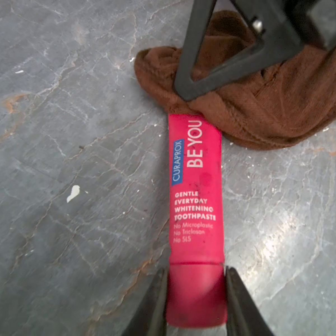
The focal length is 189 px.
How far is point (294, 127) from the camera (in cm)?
14.3
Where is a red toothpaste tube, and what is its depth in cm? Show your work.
Position in the image: (195, 189)
Edge pixels: (169, 221), (223, 221)
Apparent span = 223 − 169 = 54 px
Actual span ≈ 2.8 cm
Depth = focal length × actual span / apparent span = 189 × 2.8 / 54 = 9.8 cm
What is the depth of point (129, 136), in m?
0.143
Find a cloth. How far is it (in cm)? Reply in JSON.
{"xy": [277, 110], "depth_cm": 13.9}
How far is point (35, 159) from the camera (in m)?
0.131
